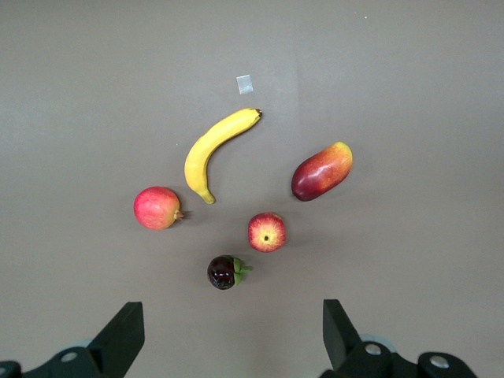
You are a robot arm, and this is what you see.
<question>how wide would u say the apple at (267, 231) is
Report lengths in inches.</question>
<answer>2.5 in</answer>
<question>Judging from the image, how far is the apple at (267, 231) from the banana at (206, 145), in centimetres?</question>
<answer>18.0 cm</answer>
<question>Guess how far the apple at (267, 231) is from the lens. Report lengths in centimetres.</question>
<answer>52.0 cm</answer>
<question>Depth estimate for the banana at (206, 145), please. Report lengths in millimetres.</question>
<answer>520 mm</answer>
